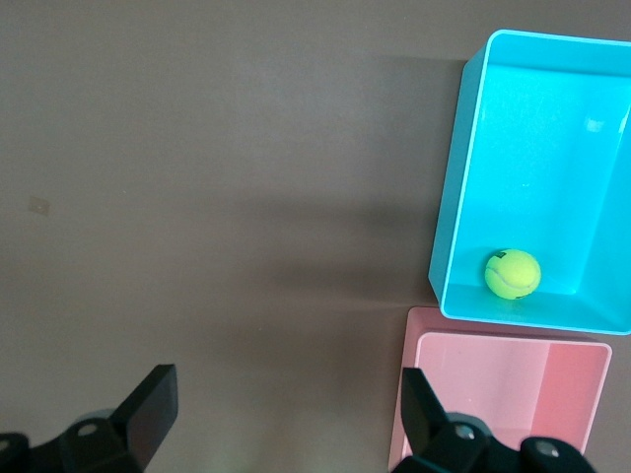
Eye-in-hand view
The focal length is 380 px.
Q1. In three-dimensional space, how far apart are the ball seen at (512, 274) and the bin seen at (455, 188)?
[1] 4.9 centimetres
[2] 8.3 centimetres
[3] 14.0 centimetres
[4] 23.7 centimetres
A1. 3

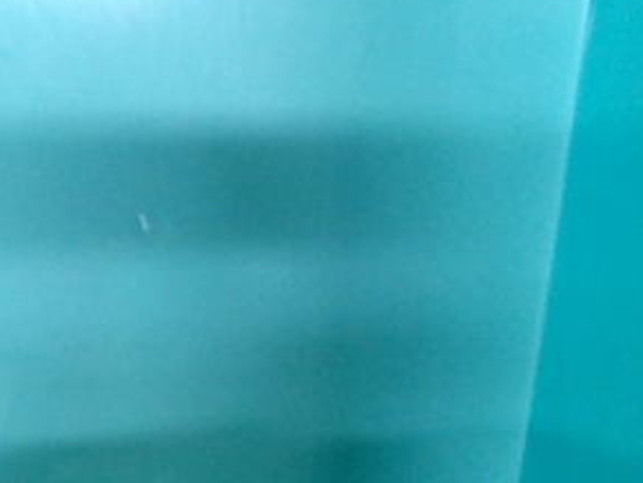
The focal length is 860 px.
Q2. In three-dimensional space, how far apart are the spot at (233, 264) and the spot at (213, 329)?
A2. 1.8 centimetres.

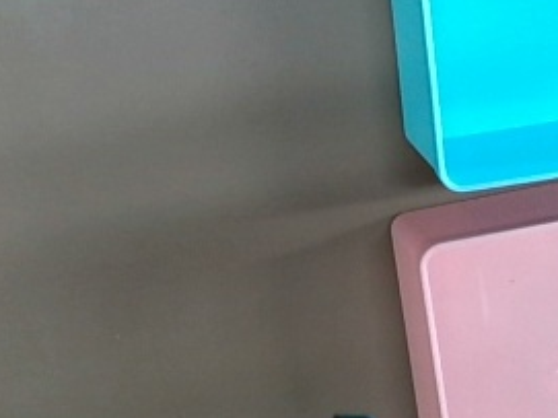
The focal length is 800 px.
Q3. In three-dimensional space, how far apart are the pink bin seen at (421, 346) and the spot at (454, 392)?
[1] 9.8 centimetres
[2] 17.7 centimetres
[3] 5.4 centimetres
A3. 1

